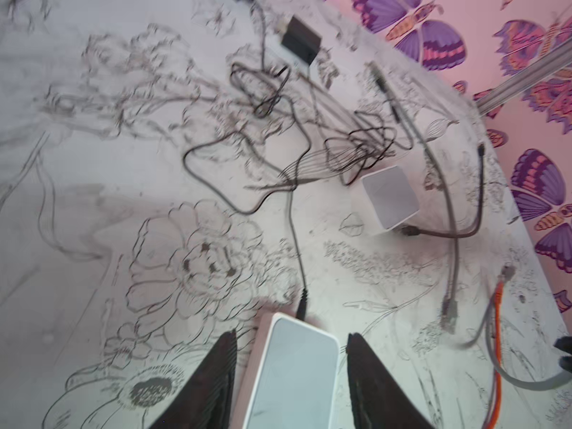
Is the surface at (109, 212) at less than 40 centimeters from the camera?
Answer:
Yes
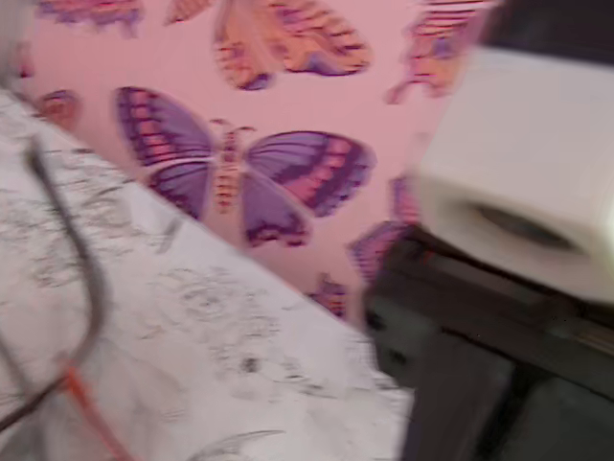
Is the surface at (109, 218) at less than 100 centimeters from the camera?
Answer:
Yes
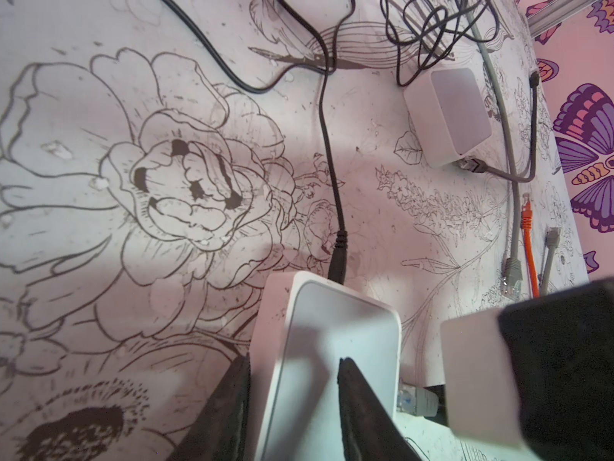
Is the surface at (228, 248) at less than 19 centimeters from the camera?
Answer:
Yes
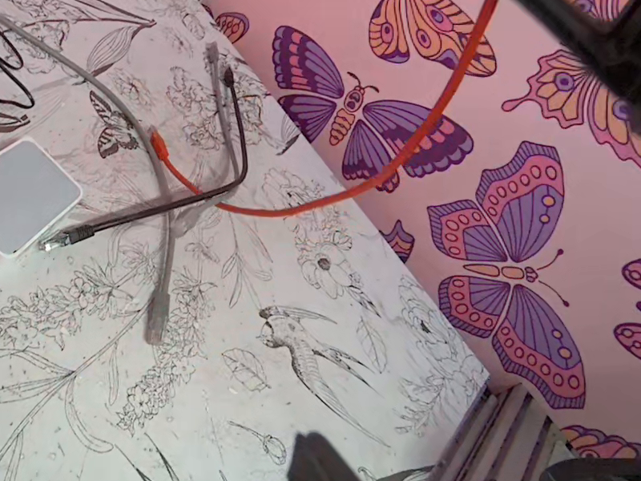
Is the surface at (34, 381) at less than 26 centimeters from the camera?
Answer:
No
